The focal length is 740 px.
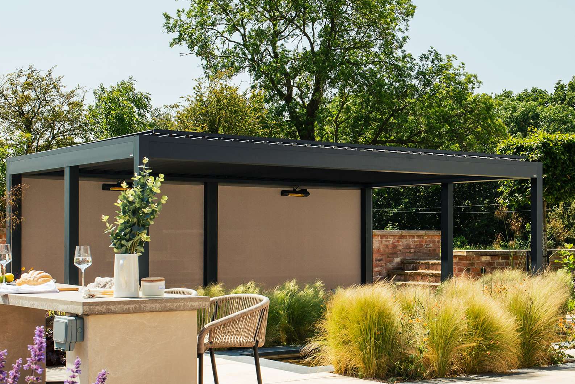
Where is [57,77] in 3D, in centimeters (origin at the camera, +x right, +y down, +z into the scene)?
(-615, -304, 2019)

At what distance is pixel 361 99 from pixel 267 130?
307 cm

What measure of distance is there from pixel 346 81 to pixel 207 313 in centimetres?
1626

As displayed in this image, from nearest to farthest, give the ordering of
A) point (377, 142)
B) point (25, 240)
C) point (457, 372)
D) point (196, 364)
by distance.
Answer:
point (196, 364) < point (457, 372) < point (25, 240) < point (377, 142)

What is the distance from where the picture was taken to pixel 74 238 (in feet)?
29.3

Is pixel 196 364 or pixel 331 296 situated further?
pixel 331 296

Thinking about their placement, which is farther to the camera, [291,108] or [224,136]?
[291,108]

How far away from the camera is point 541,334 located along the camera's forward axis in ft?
23.9

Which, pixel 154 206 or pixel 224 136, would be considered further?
pixel 224 136

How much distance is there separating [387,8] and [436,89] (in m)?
3.16

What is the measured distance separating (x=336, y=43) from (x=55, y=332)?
21.0 m

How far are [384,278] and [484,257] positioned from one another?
195 cm

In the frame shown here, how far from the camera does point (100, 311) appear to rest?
341cm

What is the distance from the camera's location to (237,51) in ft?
79.9

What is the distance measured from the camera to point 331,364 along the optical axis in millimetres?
7085

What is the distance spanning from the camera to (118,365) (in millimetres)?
3462

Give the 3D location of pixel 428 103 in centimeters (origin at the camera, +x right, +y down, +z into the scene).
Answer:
(442, -275, 2317)

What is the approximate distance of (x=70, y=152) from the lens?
8.95m

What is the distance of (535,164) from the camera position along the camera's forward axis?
11.1m

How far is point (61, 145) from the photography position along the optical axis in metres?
20.8

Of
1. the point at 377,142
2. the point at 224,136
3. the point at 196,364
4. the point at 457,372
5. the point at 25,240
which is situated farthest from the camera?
the point at 377,142

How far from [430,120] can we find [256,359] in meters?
19.2

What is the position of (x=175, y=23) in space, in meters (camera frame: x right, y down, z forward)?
(-3.71, -5.59, 25.07)
